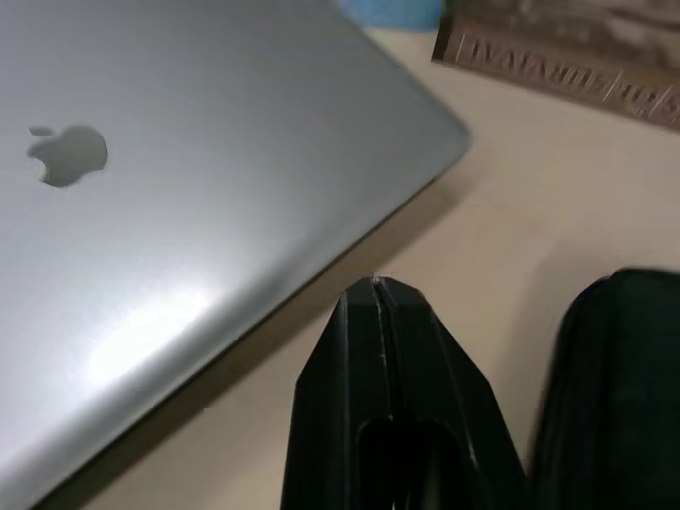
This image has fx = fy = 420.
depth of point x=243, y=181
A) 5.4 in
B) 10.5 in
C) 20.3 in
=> A)
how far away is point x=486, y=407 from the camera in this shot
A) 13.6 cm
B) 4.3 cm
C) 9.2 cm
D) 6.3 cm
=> D)
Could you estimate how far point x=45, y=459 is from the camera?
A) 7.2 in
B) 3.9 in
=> B)
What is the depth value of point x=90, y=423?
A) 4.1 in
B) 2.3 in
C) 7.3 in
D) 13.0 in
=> A)
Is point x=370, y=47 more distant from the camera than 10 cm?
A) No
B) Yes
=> B)
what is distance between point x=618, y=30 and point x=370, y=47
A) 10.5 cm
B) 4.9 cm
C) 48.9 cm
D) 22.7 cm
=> D)
